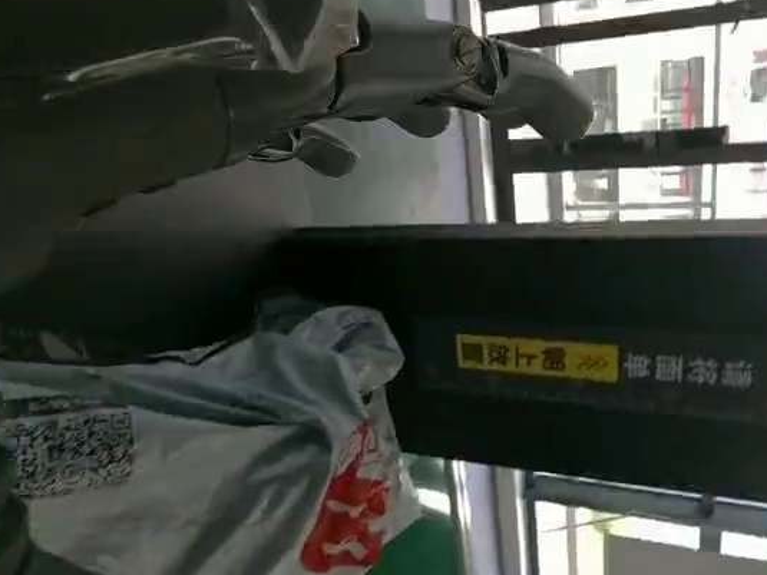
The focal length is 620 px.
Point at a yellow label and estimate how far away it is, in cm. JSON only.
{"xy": [495, 354], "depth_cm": 35.8}
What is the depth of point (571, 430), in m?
0.355
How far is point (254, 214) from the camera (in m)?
0.385
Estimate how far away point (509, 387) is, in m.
0.362
